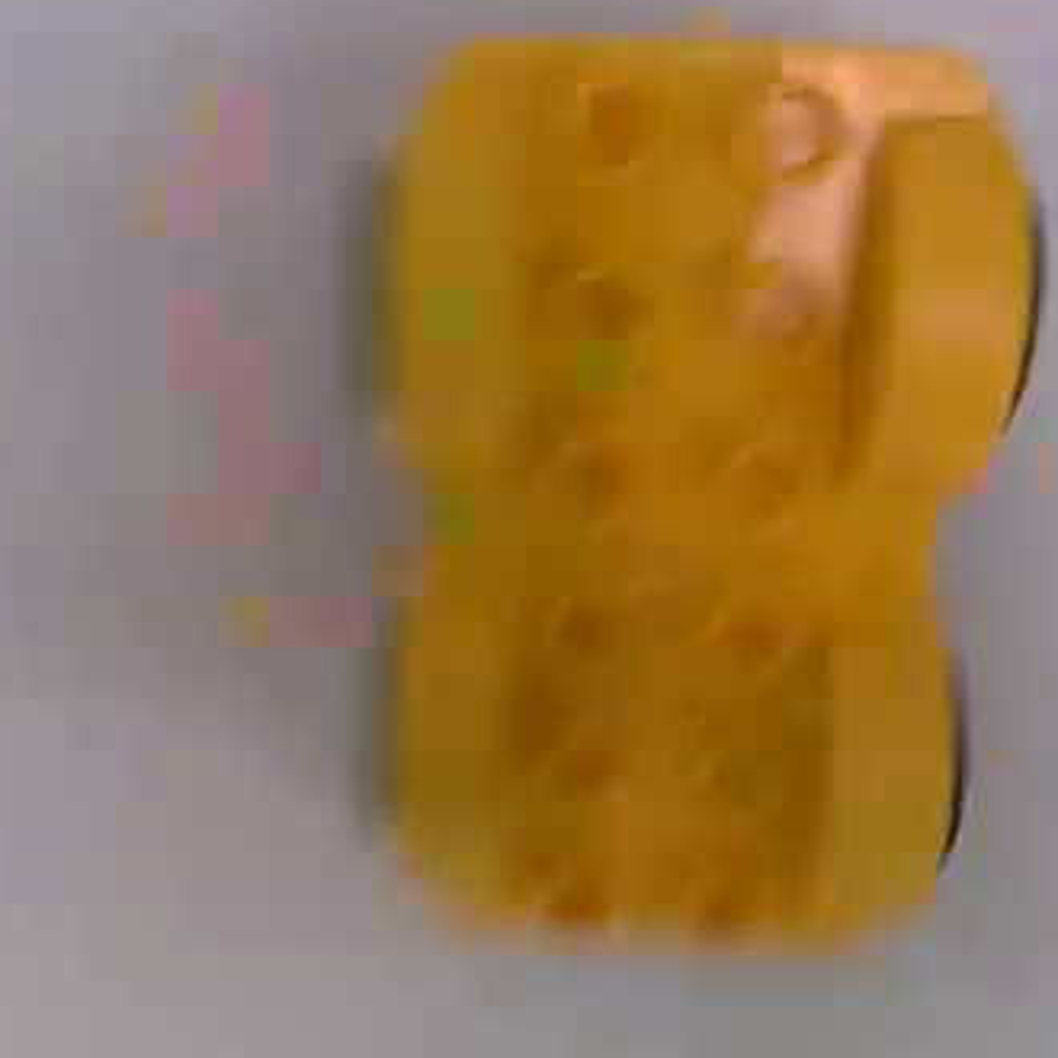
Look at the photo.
A grasp on the yellow vehicle at (x=668, y=514) requires a jaw opening of about 5.0 cm.
The maximum extent of the yellow vehicle at (x=668, y=514) is roughly 8.8 cm.
The distance between the lens and the yellow vehicle at (x=668, y=514) is 11.7 cm.
